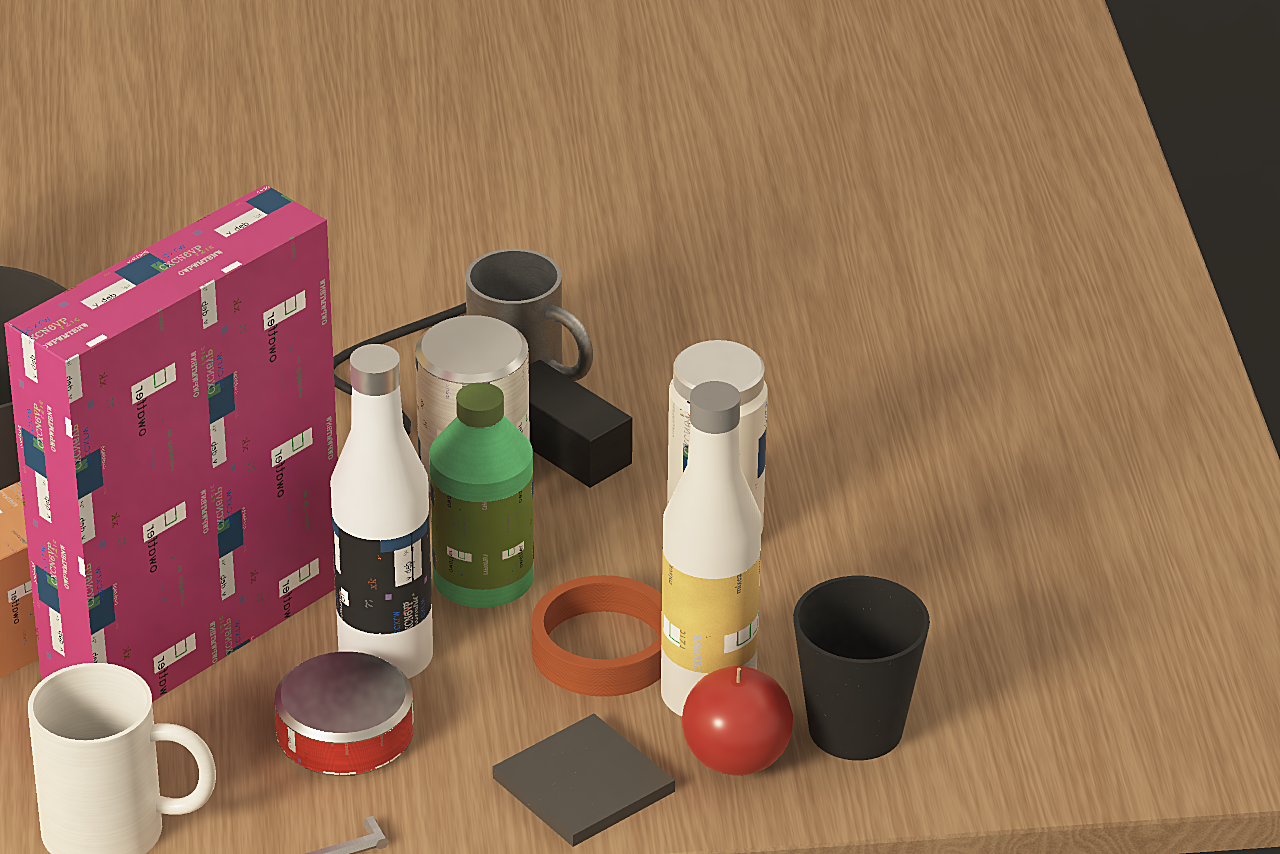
camera depth of the point at column 1074, row 523: 2.76 m.
dist the cup at column 859, row 662 to the box at column 180, row 444: 0.43 m.
3D dist the point at column 497, row 531 to the bottle at column 381, row 523: 0.12 m.
camera range to the block at column 576, row 427: 2.78 m.
